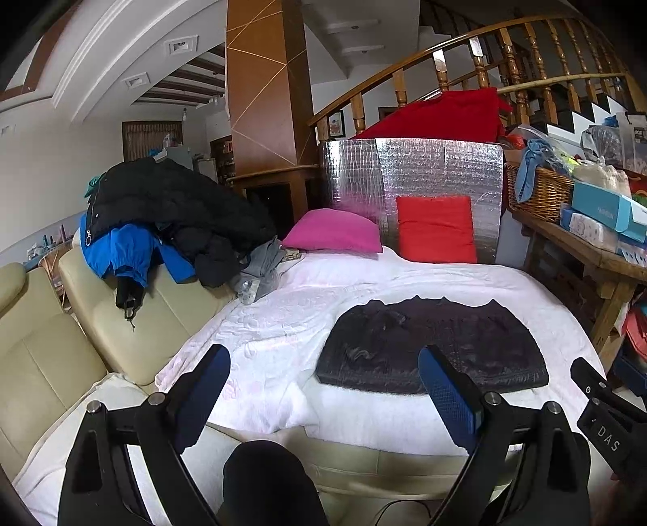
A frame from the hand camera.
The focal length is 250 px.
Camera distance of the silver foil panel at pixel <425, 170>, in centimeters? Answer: 115.2 cm
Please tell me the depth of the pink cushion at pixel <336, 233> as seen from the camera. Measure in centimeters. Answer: 98.3 cm
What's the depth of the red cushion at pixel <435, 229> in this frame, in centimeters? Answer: 113.0 cm
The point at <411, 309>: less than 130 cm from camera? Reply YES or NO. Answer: YES
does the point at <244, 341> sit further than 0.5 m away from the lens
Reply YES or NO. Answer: YES
